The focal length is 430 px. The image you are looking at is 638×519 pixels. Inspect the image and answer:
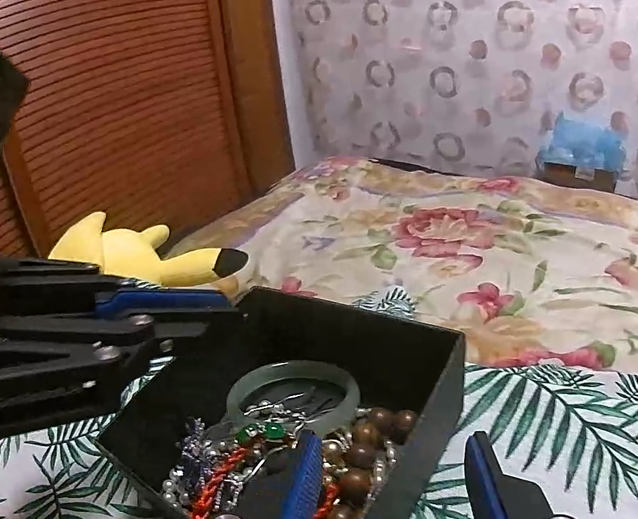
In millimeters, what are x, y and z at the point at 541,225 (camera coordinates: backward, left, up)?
(-970, -541, 102)

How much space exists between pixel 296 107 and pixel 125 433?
2304 mm

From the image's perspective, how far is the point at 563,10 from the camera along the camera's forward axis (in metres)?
1.371

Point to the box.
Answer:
(439, 370)

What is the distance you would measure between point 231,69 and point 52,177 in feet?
2.149

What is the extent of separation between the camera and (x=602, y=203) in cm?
101.0

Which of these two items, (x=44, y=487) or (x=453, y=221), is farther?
(x=453, y=221)

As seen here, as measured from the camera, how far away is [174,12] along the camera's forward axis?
3.406 feet

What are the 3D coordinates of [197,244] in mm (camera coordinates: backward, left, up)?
(-1016, 292, 44)

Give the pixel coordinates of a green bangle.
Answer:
(295, 398)

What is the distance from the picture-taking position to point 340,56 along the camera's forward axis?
2008 millimetres

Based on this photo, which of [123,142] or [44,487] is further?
[123,142]

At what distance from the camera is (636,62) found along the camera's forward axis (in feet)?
4.222

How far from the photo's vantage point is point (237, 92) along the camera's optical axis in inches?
51.27

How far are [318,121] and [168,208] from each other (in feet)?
4.305

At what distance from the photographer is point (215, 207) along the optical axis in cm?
131.7

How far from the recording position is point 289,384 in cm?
24.6

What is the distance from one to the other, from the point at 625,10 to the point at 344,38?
1.291 m

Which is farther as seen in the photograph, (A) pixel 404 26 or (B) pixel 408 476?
(A) pixel 404 26
